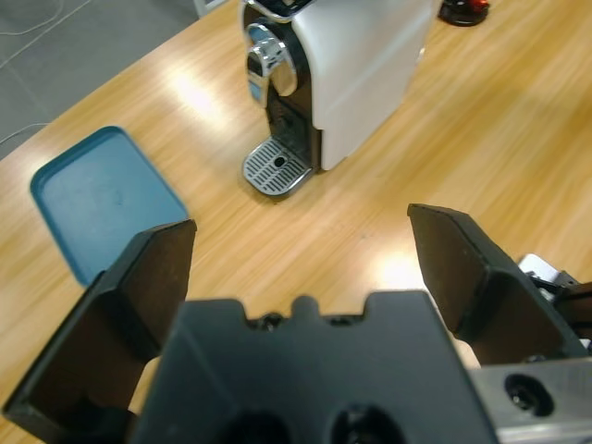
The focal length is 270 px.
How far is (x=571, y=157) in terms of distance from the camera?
40.1 centimetres

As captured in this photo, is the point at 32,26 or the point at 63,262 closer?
the point at 63,262

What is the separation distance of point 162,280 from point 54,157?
20.28 inches

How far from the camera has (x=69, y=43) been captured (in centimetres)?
164.2

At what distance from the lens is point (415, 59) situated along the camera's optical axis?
36.3cm

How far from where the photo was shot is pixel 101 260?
377 millimetres

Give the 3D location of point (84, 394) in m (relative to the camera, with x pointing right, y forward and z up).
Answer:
(-0.051, 0.063, -0.036)

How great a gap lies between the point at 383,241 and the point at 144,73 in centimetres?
50.8

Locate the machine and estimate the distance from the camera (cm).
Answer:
(357, 74), 28.4 cm

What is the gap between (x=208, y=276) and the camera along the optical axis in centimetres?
36.8

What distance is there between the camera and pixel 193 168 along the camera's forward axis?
422 millimetres

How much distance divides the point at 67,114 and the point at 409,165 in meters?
0.58

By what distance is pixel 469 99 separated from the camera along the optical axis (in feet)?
1.46

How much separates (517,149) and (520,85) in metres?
0.13

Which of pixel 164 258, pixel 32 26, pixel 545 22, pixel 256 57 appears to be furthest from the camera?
pixel 32 26

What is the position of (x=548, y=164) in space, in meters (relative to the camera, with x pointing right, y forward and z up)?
(0.363, 0.399, 0.112)

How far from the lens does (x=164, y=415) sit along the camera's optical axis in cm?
4.1

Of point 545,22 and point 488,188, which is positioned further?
point 545,22
